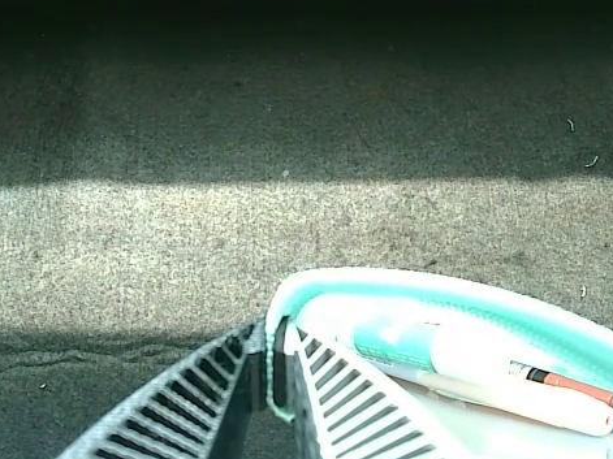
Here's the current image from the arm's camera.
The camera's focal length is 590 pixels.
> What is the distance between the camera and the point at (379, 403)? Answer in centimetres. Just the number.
10.5
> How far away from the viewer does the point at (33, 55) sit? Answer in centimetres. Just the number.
35.1
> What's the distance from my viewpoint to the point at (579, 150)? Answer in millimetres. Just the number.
315
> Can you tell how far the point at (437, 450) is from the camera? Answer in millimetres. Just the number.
92
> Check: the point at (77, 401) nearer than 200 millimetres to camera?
no
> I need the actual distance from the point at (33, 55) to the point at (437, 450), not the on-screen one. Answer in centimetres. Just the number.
34.1
